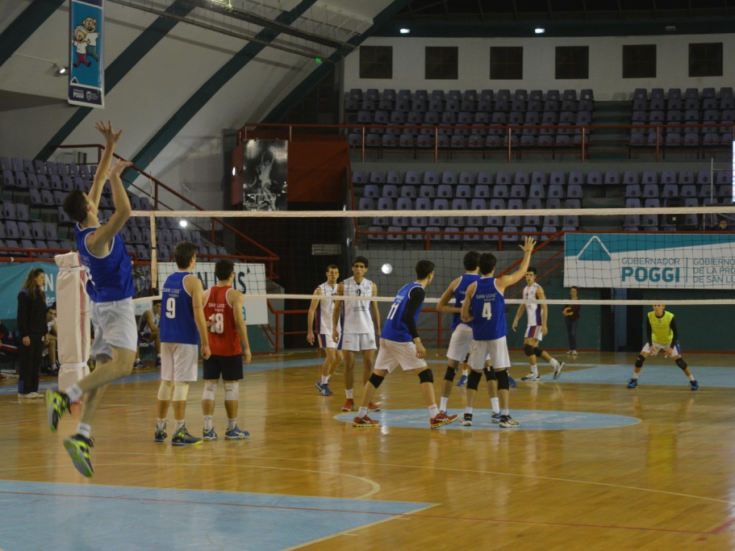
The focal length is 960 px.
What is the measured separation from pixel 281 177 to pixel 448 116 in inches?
225

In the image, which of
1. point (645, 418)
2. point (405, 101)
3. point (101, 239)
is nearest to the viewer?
point (101, 239)

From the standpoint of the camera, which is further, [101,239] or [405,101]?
[405,101]

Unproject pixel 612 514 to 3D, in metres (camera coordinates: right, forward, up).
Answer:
(1.67, 6.52, -1.63)

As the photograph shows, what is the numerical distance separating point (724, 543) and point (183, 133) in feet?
83.5

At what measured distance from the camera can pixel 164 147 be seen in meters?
28.5

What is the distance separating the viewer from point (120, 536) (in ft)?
19.4

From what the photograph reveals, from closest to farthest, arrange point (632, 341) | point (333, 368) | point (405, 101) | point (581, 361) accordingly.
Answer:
1. point (333, 368)
2. point (581, 361)
3. point (632, 341)
4. point (405, 101)

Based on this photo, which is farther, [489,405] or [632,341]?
[632,341]

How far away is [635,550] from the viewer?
5.54 metres

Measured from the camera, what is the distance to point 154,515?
6487 millimetres

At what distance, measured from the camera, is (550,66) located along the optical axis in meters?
32.0

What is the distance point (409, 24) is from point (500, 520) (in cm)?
2772

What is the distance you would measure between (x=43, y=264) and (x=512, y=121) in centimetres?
1670

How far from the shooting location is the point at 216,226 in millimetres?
29006

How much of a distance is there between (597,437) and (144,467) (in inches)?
185

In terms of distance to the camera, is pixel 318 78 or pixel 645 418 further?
pixel 318 78

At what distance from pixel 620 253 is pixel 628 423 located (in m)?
13.1

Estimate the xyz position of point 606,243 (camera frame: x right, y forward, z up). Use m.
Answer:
(5.93, 23.79, 0.80)

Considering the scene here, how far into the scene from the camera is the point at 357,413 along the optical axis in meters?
12.1

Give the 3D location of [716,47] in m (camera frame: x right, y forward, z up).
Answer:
(11.51, 31.51, 7.52)

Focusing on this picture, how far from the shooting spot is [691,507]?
22.1ft

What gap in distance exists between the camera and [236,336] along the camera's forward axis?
32.2 feet
